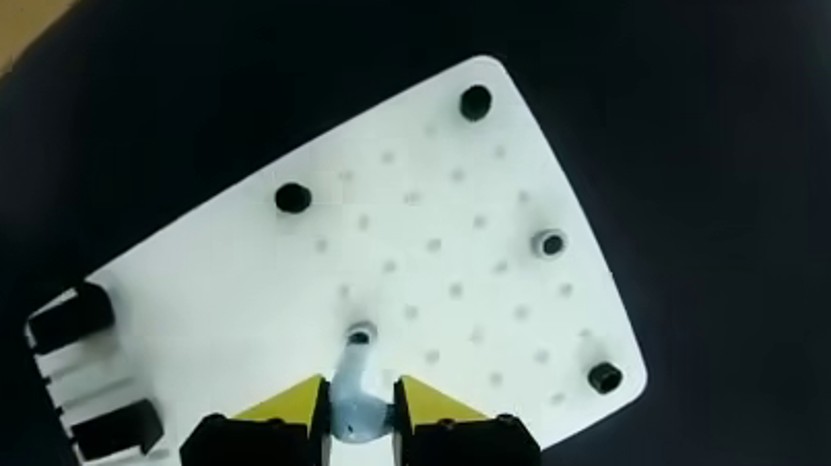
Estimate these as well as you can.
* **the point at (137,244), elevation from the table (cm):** 0
